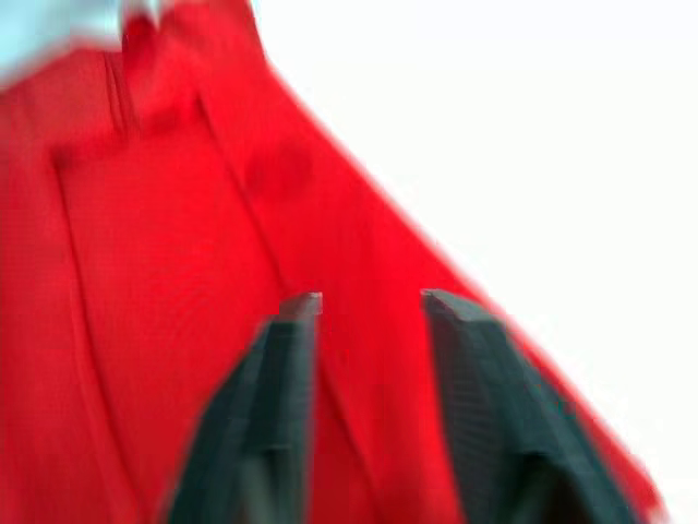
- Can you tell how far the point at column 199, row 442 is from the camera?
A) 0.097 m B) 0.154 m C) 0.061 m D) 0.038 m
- C
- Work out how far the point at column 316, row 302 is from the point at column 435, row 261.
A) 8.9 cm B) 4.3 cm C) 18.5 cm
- A
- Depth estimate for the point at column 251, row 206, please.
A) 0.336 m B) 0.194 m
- B
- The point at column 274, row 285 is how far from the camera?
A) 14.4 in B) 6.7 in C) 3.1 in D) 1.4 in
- B
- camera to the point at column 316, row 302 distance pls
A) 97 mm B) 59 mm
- A
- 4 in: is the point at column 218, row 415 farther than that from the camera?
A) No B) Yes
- A
